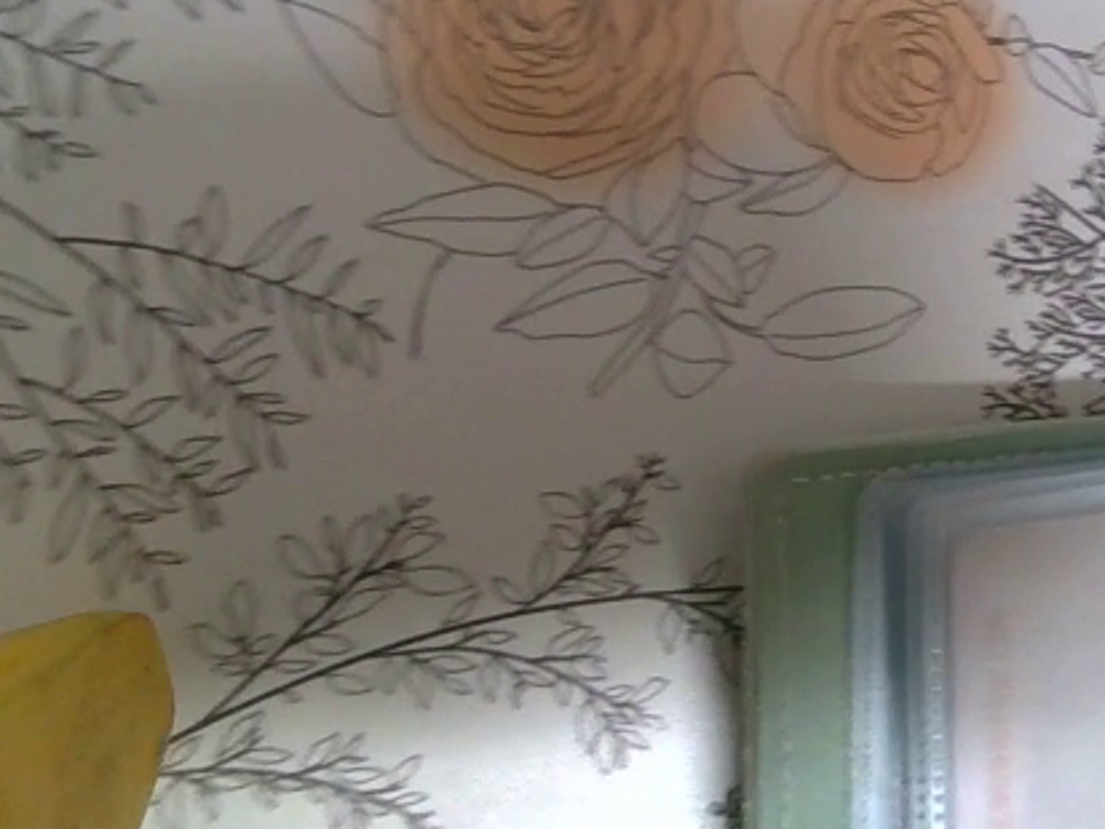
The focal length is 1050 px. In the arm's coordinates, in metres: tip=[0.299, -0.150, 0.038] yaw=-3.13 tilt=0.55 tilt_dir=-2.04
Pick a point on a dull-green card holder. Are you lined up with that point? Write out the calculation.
Dull-green card holder: at (804, 498)
Where the gripper would land: (620, 584)
Offset right in the picture: about 0.022 m
Offset up in the picture: about 0.008 m
Picture right, in the arm's axes = (cos(yaw), sin(yaw)) = (cos(-3.13), sin(-3.13)) = (-1.000, -0.012)
Picture up, in the arm's axes = (-sin(yaw), cos(yaw)) = (0.012, -1.000)
Move = offset right * picture right + offset up * picture up = 0.022 * (-1.000, -0.012) + 0.008 * (0.012, -1.000) = (-0.022, -0.008) m
New position = tip + move = (0.299, -0.150) + (-0.022, -0.008) = (0.277, -0.158) m
Length of the move = sqrt((-0.022)^2 + (-0.008)^2) = 0.023 m
Lined up (within 0.02 m)? 0.023 >= 0.02, so no
